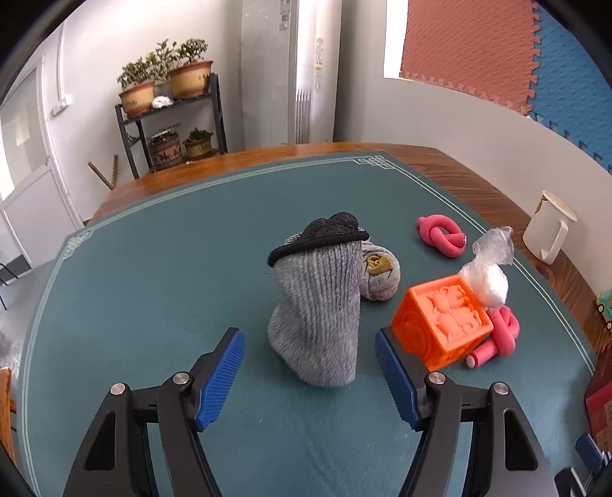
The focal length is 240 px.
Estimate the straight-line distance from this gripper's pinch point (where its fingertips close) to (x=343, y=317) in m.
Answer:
0.021

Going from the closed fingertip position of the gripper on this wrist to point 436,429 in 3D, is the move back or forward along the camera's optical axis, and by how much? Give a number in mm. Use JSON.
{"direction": "back", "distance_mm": 83}

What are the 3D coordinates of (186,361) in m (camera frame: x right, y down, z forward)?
(-0.100, 0.075, 0.161)

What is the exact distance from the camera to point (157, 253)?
0.252m

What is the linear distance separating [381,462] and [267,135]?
4.381ft

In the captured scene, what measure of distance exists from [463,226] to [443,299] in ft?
0.729

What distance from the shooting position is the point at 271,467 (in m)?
0.110

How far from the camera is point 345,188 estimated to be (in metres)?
0.357

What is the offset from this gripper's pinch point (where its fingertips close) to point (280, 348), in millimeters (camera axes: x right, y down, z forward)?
(-19, 19, 20)

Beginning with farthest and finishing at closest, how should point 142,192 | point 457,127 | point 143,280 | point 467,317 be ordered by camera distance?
point 457,127 → point 142,192 → point 143,280 → point 467,317

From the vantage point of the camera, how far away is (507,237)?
134 millimetres

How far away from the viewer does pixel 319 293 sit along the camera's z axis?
0.120 meters

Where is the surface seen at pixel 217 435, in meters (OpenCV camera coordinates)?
(-0.064, 0.114, 0.123)

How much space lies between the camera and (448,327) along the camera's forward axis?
0.129 metres

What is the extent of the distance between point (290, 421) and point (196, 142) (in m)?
1.411

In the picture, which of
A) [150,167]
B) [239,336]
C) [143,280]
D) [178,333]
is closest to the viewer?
[239,336]

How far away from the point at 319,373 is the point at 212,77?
1.358 meters

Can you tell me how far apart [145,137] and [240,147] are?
0.678 m

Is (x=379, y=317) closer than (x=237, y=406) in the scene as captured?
No

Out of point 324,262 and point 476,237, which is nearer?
point 324,262

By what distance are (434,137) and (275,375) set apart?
0.819m

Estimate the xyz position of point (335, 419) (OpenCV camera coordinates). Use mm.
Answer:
(18, 102, 135)

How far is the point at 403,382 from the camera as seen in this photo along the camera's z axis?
0.243 ft

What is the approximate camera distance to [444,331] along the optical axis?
0.127 m

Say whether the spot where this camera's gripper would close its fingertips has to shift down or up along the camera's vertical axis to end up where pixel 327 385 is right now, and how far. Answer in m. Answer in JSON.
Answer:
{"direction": "down", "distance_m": 0.038}

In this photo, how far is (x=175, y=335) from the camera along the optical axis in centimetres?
17.7

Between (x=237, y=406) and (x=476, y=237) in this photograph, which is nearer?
(x=237, y=406)
